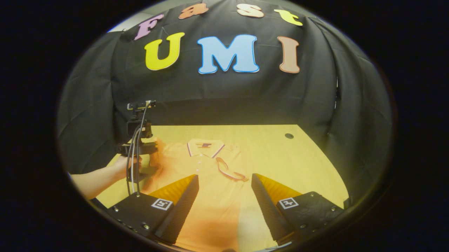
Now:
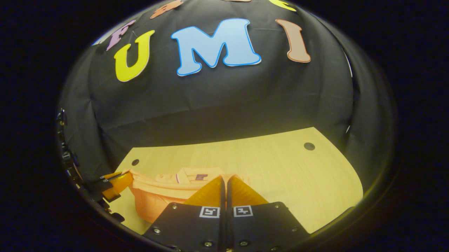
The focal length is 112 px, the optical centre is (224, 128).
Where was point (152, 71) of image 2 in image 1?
[178, 66]
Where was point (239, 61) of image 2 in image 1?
[243, 68]
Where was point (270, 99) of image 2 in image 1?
[262, 98]
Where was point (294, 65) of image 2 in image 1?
[285, 74]
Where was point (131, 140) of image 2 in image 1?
[145, 118]
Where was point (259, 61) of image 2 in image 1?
[258, 70]
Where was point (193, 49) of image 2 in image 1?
[212, 55]
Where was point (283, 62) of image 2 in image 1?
[276, 72]
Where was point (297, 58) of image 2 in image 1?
[288, 69]
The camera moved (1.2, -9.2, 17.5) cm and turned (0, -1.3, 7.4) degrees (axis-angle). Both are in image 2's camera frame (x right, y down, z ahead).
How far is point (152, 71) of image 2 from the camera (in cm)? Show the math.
Same point in image 1: (178, 66)
Lens distortion: too large to triangulate
Depth ~ 37.2 cm
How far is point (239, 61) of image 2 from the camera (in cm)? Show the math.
Same point in image 1: (243, 68)
Lens distortion: too large to triangulate
Depth ~ 36.8 cm
